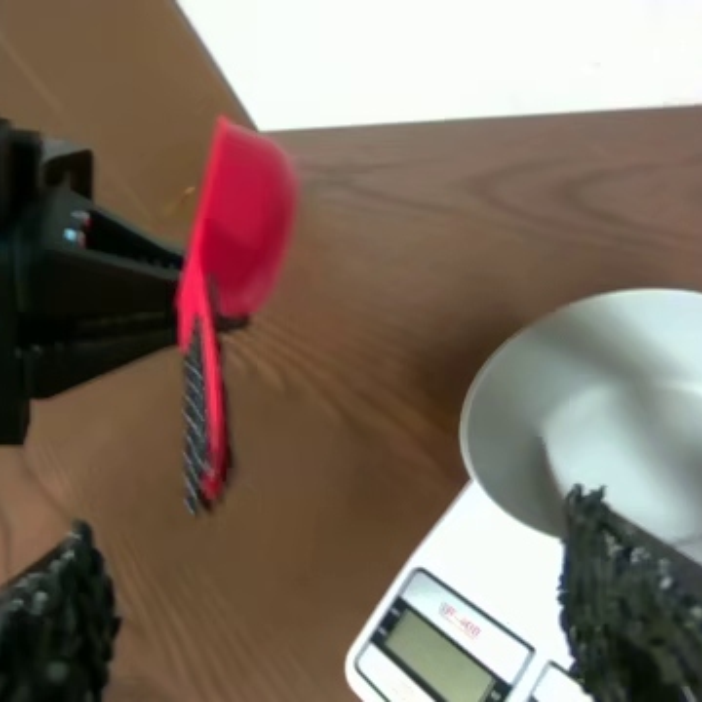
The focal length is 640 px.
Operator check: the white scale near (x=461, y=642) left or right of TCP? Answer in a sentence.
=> To line up with the white scale near (x=461, y=642), the gripper must shift right.
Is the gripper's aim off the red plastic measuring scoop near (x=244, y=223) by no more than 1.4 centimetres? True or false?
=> false
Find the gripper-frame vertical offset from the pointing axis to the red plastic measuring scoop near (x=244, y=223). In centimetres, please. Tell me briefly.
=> Move the gripper 2.8 centimetres up.
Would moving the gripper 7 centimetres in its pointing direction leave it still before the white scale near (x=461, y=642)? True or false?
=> true
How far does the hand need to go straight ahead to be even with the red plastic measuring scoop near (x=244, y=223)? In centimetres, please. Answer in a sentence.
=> The gripper's remaining advance to be level with the red plastic measuring scoop near (x=244, y=223) is 10.7 centimetres.
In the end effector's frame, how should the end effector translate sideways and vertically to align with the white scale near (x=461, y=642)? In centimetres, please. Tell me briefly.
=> Go 6.2 centimetres right and 15.3 centimetres down.
